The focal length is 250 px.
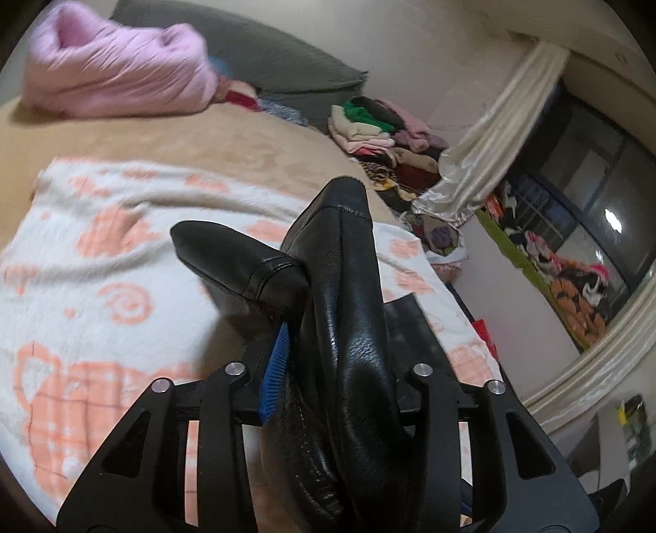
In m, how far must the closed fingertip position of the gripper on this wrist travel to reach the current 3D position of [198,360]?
0.191

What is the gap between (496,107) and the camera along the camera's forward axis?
1.388 meters

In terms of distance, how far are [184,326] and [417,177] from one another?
73.85 inches

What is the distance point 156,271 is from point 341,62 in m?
2.093

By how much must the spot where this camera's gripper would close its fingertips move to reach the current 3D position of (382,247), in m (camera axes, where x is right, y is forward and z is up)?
(0.162, 0.575, 0.072)

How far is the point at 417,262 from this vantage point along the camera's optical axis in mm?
756

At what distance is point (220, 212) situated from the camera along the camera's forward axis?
440 mm

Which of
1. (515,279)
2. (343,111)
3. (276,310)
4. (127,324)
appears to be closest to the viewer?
(276,310)

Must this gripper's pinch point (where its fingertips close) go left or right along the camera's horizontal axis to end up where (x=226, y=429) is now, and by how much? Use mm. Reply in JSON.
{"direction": "left", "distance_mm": 25}

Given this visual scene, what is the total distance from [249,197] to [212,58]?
1.055m

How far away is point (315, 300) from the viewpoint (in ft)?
0.325

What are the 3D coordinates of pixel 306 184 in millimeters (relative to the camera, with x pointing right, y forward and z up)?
(-62, 786, 245)

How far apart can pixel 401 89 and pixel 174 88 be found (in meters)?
2.074

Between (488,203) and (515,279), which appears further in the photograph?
(488,203)

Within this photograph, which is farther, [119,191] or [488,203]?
[488,203]

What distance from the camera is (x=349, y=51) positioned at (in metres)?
1.552

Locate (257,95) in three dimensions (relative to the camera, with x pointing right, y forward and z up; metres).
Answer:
(-0.490, 1.479, 1.183)

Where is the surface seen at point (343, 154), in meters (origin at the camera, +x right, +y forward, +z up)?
(0.109, 1.444, 0.650)

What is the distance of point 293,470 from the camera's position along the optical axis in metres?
0.071

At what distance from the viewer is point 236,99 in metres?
1.207

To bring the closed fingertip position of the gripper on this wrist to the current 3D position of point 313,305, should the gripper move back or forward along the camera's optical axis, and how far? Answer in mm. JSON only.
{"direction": "back", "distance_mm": 31}

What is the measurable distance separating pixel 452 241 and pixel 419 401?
1.751m

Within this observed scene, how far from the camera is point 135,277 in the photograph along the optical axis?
256 mm

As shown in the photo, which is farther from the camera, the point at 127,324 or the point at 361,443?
the point at 127,324

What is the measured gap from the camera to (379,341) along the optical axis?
0.084m

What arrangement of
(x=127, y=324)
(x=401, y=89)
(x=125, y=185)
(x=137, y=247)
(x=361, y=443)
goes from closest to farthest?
(x=361, y=443) < (x=127, y=324) < (x=137, y=247) < (x=125, y=185) < (x=401, y=89)

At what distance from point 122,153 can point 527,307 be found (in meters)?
2.169
